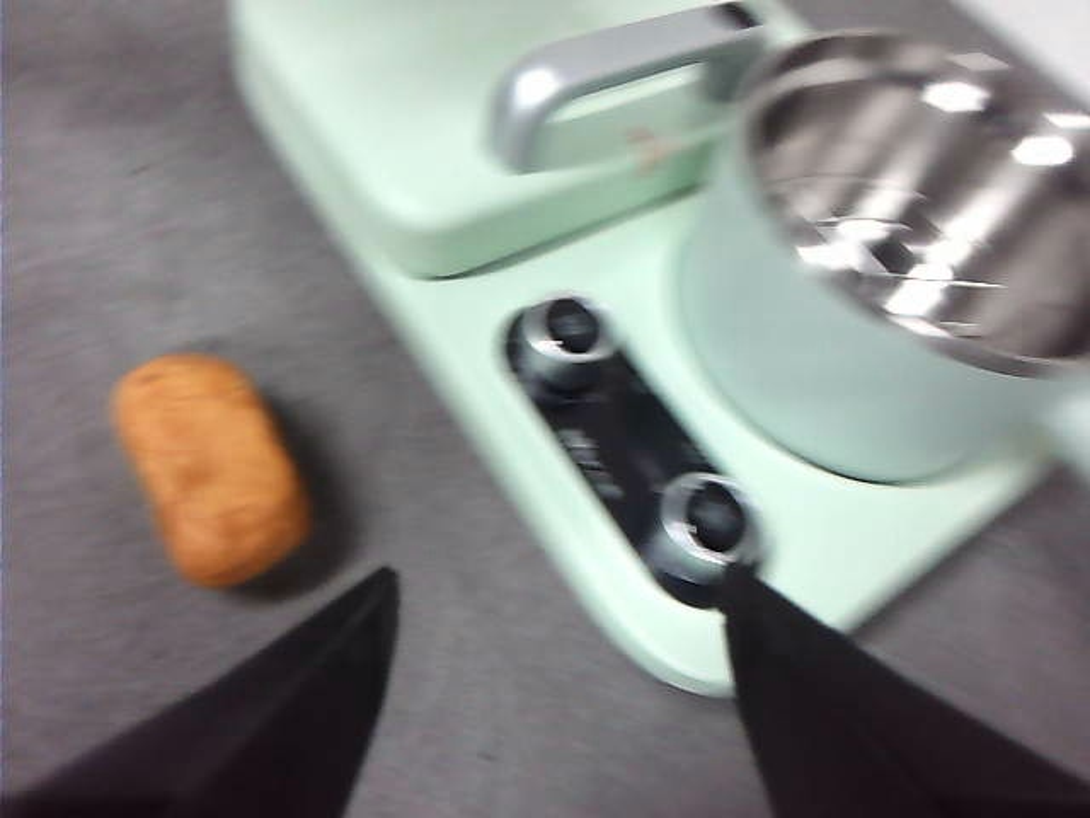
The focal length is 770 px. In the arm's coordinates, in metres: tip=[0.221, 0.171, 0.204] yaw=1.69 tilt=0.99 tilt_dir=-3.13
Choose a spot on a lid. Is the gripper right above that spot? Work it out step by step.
Lid: at (387, 84)
Going straight down, the gripper lands at: (469, 784)
Gap right in the picture ~ -0.060 m
Gap up in the picture ~ 0.236 m
Picture right, in the arm's axes = (cos(yaw), sin(yaw)) = (cos(1.69), sin(1.69)) = (-0.119, 0.993)
Picture up, in the arm's axes = (-sin(yaw), cos(yaw)) = (-0.993, -0.119)
Move = gap right * picture right + gap up * picture up = -0.060 * (-0.119, 0.993) + 0.236 * (-0.993, -0.119) = (-0.227, -0.088) m
New position = tip + move = (0.221, 0.171) + (-0.227, -0.088) = (-0.006, 0.083) m
Distance to move = sqrt((-0.227)**2 + (-0.088)**2) = 0.243 m
Lined up (within 0.02 m)? 0.243 >= 0.02, so no
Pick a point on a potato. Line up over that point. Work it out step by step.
Potato: at (198, 435)
Going straight down, the gripper lands at: (469, 784)
Gap right in the picture ~ -0.106 m
Gap up in the picture ~ 0.097 m
Picture right, in the arm's axes = (cos(yaw), sin(yaw)) = (cos(1.69), sin(1.69)) = (-0.119, 0.993)
Picture up, in the arm's axes = (-sin(yaw), cos(yaw)) = (-0.993, -0.119)
Move = gap right * picture right + gap up * picture up = -0.106 * (-0.119, 0.993) + 0.097 * (-0.993, -0.119) = (-0.084, -0.117) m
New position = tip + move = (0.221, 0.171) + (-0.084, -0.117) = (0.137, 0.054) m
Distance to move = sqrt((-0.084)**2 + (-0.117)**2) = 0.144 m
Lined up before moving (within 0.02 m)? 0.144 >= 0.02, so no
